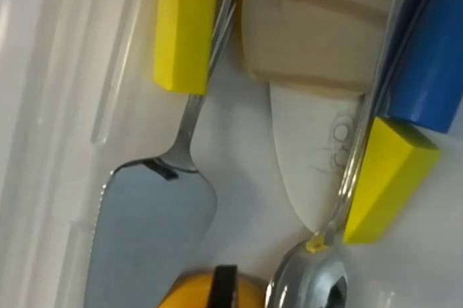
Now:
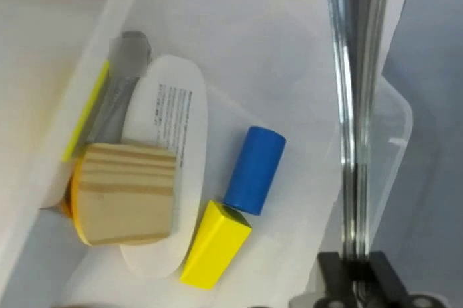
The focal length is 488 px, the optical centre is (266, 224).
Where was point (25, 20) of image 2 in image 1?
out of view
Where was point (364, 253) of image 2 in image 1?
on the gripper
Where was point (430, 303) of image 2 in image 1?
on the gripper
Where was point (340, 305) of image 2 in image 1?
on the gripper
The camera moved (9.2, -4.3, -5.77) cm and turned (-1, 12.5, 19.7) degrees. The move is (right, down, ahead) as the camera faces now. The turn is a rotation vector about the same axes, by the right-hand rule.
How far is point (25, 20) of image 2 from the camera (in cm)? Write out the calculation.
In image 1: out of view, so can't triangulate
Depth by eye: about 28.0 cm
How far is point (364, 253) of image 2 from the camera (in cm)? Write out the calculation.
In image 1: it moves with the camera, so can't triangulate
Depth by eye: about 16.2 cm
